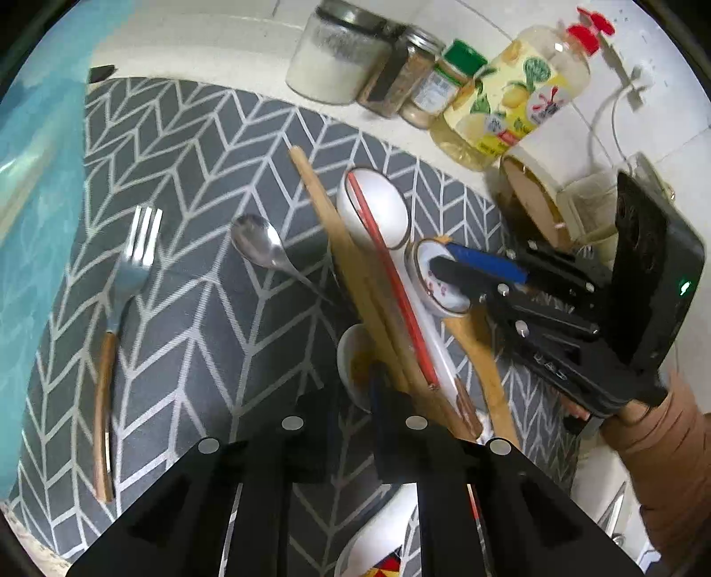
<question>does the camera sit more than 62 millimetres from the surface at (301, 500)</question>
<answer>yes</answer>
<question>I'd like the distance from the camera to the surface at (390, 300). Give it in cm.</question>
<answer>roughly 14.0 centimetres</answer>
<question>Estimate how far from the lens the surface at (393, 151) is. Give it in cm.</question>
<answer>roughly 20.6 centimetres</answer>
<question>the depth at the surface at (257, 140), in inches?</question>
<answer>roughly 6.2 inches</answer>
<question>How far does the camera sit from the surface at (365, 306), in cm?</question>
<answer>roughly 13.7 centimetres</answer>
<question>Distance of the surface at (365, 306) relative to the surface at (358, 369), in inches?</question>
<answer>roughly 1.3 inches</answer>
